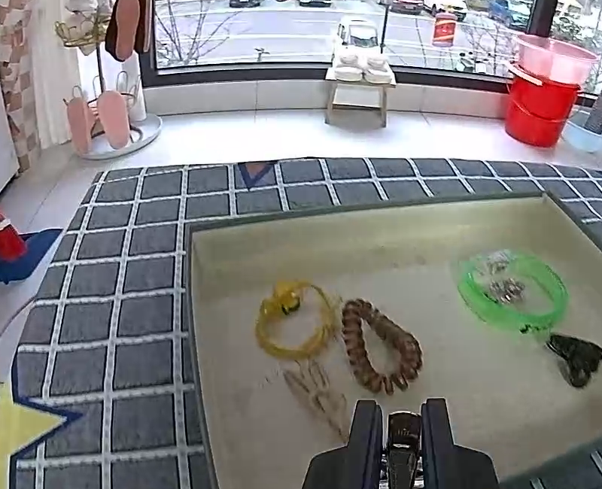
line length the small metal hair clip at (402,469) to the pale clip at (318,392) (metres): 0.13
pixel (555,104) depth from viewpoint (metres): 1.67
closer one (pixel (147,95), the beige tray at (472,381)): beige tray at (472,381)
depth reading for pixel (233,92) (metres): 1.94
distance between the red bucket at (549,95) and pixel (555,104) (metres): 0.06
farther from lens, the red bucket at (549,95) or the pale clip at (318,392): red bucket
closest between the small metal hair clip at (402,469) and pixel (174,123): small metal hair clip at (402,469)
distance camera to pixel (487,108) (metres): 1.99
